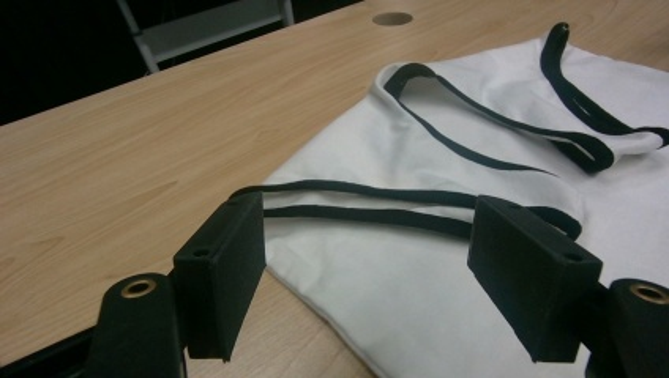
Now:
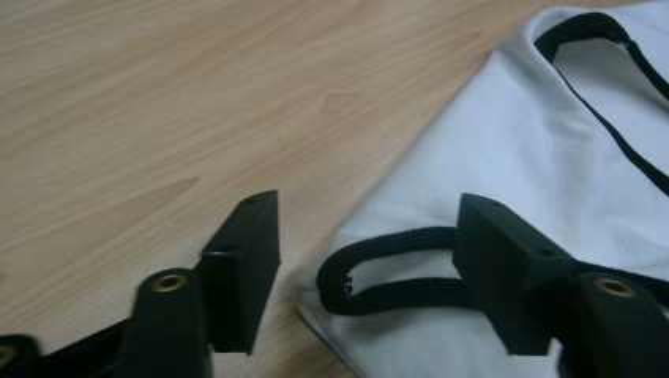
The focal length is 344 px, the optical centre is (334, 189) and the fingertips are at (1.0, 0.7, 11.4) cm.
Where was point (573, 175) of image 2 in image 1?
[397, 149]
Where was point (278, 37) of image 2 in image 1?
[234, 105]
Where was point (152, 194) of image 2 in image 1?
[148, 192]
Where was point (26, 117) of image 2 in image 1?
[78, 164]
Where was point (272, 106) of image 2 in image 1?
[225, 141]
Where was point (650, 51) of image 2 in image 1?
[459, 81]
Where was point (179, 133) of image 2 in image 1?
[167, 161]
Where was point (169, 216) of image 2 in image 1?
[157, 202]
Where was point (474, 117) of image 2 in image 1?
[344, 129]
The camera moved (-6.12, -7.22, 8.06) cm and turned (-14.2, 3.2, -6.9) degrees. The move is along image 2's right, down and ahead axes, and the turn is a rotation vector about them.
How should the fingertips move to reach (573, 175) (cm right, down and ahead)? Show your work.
In image 1: (397, 149)
Lens distortion: small
With the camera's turn undone = (397, 149) rotated by (14.2, -3.2, 6.9) degrees = (390, 66)
Shift in x = 390 - 573 = -183 px
Pixels from centre = 390 - 334 = 56 px
Depth = (focal length · move right - pixels from centre · move ahead) / shift = (344 · (-6.12) - 56 · 8.06) / (-183) = (-2105.28 - 451.36) / (-183) = -2556.64 / (-183) = 14.0 cm
Right of the camera = (x - centre x) · depth / focal length = (573 - 334) · 14.0 / 344 = 9.7 cm
Down from the camera = (y - centre y) · depth / focal length = (175 - 189) · 14.0 / 344 = -0.6 cm
From the fingertips = (right, down, depth) - fingertips = (9.7, -0.6, 14.0) - (1.0, 0.7, 11.4) = (8.7, -1.3, 2.6) cm
Between the fingers? no
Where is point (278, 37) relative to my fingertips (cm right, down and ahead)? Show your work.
In image 1: (234, 105)
Lens distortion: small
With the camera's turn undone = (234, 105) rotated by (14.2, -3.2, 6.9) degrees = (219, -11)
Shift in x = 219 - 278 = -59 px
Pixels from centre = 219 - 334 = -115 px
Depth = (focal length · move right - pixels from centre · move ahead) / shift = (344 · (-6.12) - (-115) · 8.06) / (-59) = (-2105.28 - (-926.9)) / (-59) = -1178.38 / (-59) = 20.0 cm
Right of the camera = (x - centre x) · depth / focal length = (278 - 334) · 20.0 / 344 = -3.3 cm
Down from the camera = (y - centre y) · depth / focal length = (37 - 189) · 20.0 / 344 = -8.8 cm
From the fingertips = (right, down, depth) - fingertips = (-3.3, -8.8, 20.0) - (1.0, 0.7, 11.4) = (-4.3, -9.5, 8.6) cm
Between the fingers? no
